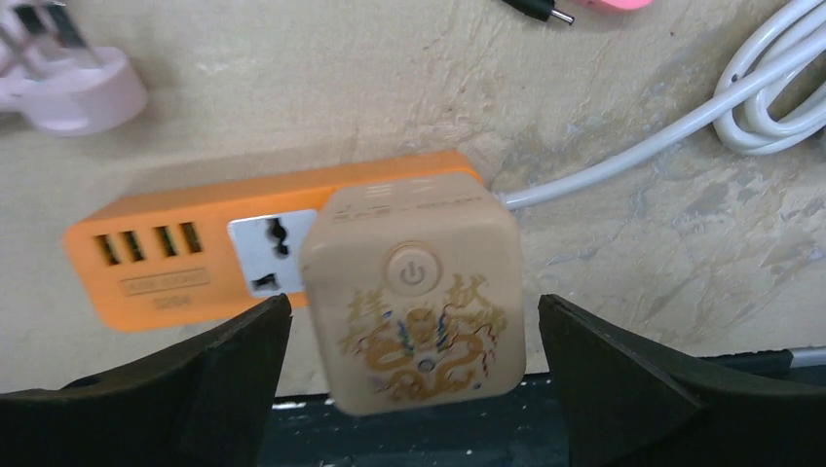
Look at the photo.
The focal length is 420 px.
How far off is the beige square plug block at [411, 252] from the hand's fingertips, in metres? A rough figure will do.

0.05

